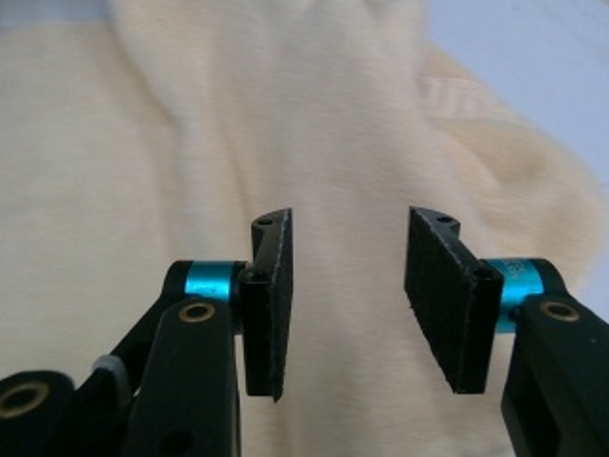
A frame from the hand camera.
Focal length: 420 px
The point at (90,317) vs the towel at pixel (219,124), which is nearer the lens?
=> The point at (90,317), by the look of it.
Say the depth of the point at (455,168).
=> About 24.9 cm from the camera.
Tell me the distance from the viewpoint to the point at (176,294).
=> The point at (176,294) sits about 7.8 cm away.
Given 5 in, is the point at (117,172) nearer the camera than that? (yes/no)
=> no
